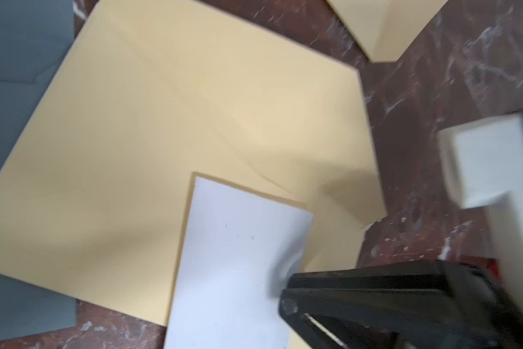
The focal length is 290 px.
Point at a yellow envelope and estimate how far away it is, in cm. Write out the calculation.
Position in the image: (181, 94)
Edge pixels: (133, 315), (258, 28)
Apparent size = sqrt((258 - 133)**2 + (315 - 28)**2) = 313 px
Physical size ~ 15.7 cm
Distance = focal length * physical size / apparent size = 290 * 15.7 / 313 = 14.5 cm
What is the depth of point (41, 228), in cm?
11.7
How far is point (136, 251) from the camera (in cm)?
13.7
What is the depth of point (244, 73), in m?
0.163
